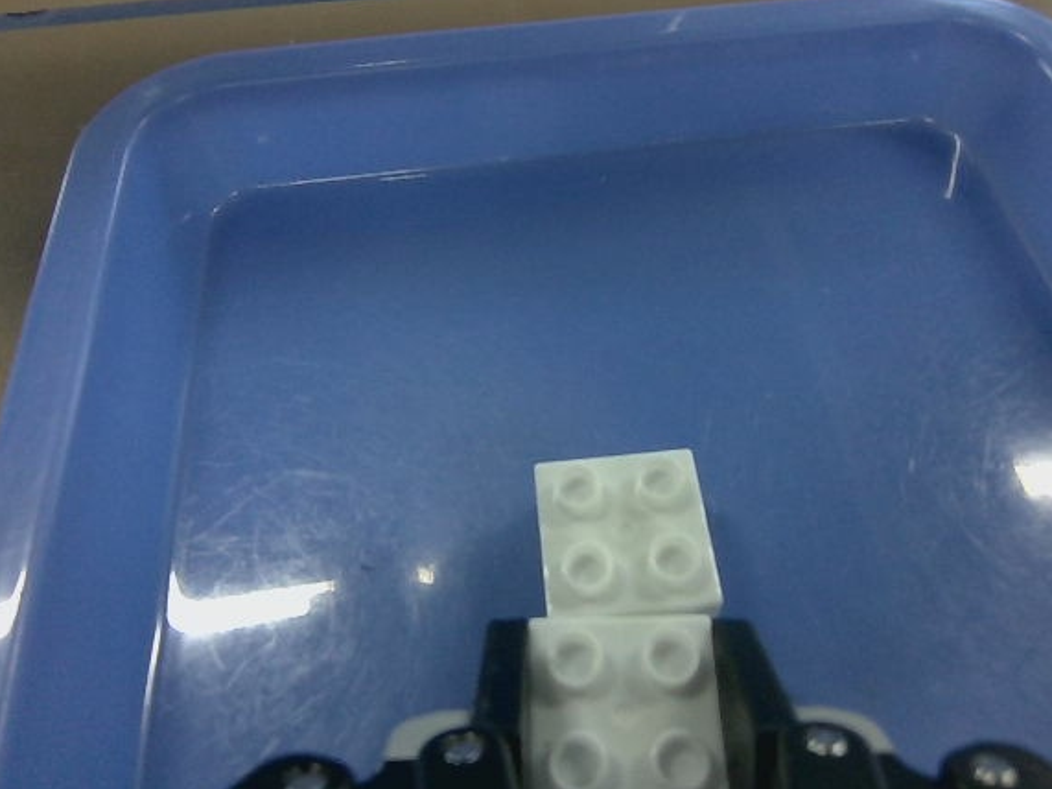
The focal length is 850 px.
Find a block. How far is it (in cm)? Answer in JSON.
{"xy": [623, 526], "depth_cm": 16.2}
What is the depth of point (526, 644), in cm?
14.6
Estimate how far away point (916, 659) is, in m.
0.167
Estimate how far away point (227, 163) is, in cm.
23.8
